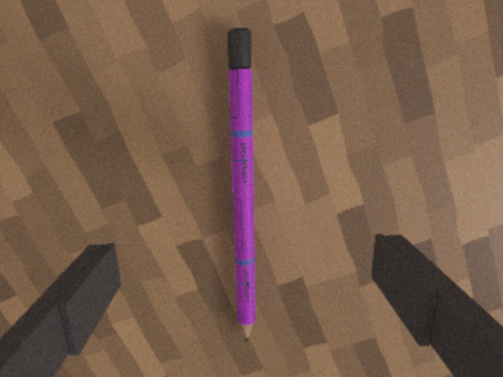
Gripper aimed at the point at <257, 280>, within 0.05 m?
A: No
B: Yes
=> B
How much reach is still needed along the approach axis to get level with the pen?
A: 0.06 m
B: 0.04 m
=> B
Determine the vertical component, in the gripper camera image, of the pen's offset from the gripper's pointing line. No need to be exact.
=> 0.02 m up
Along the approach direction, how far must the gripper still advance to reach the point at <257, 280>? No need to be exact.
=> 0.05 m
